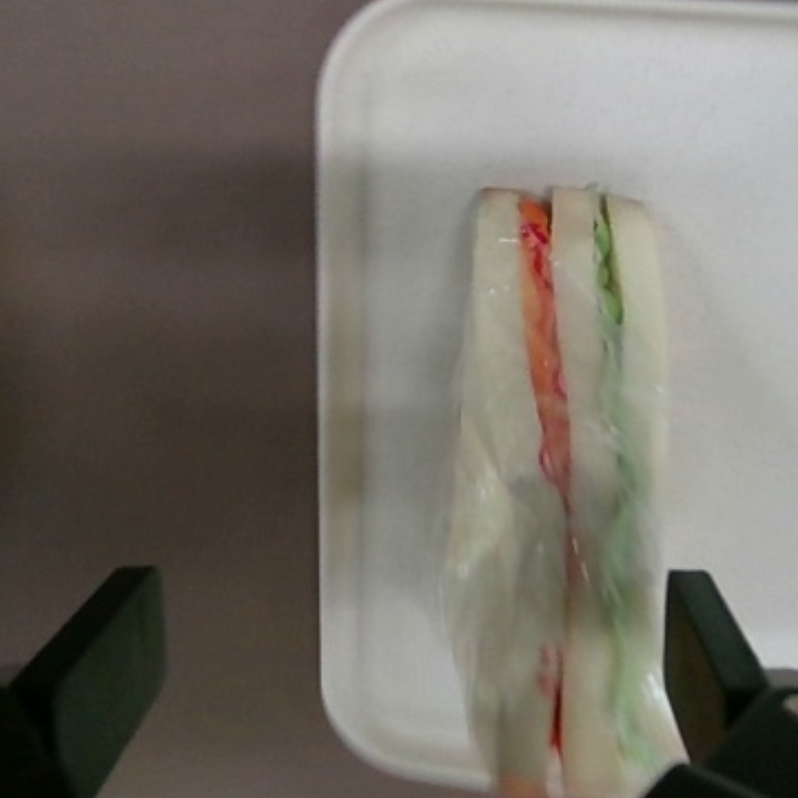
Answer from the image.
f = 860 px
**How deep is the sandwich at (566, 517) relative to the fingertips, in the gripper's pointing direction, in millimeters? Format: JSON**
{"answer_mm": 38}

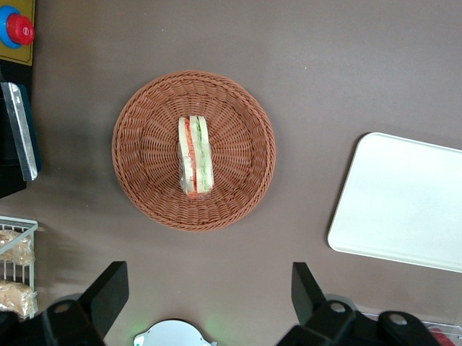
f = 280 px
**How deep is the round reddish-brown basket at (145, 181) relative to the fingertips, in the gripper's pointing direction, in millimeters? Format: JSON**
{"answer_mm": 393}

